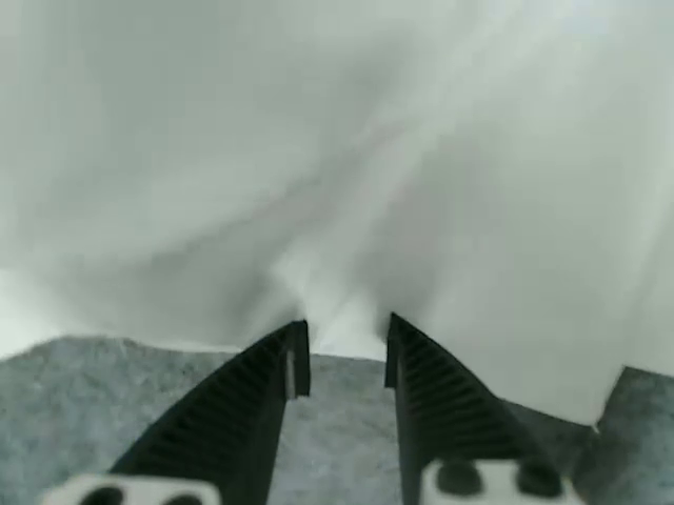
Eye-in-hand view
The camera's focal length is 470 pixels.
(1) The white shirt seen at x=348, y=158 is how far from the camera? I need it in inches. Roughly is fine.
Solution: Depth: 4 inches.
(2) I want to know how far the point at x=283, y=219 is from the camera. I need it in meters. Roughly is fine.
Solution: Its depth is about 0.11 meters.
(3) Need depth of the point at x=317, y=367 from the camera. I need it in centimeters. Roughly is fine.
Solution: It's 13 centimeters away.
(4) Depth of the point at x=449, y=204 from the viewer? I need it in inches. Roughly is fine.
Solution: I'd estimate 5 inches.
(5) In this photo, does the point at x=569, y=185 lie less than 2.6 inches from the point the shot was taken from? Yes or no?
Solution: No.
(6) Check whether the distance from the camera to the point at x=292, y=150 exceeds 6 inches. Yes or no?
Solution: No.
